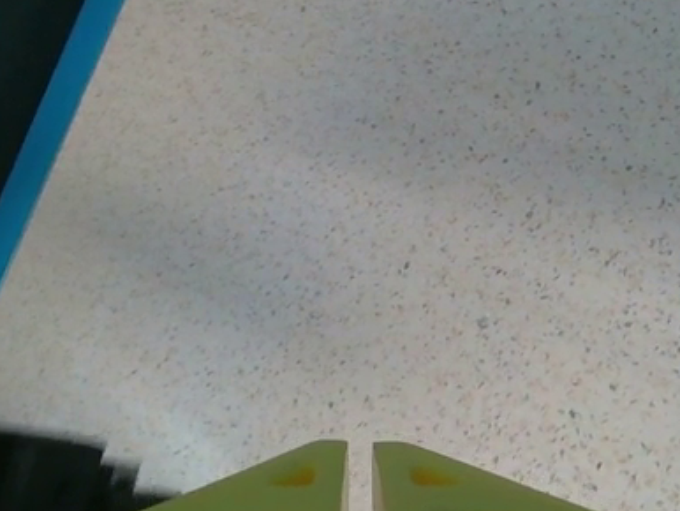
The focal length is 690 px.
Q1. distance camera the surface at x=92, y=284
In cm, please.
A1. Maybe 60.3 cm.

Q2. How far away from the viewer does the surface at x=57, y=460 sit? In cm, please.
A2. 15.8 cm or so.

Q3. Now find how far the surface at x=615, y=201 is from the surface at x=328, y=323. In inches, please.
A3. About 7.9 in, straight-line.

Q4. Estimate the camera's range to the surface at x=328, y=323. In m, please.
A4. It's roughly 0.476 m from the lens.

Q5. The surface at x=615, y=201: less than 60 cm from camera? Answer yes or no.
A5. Yes.

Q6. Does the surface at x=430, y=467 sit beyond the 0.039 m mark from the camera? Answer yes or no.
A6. Yes.

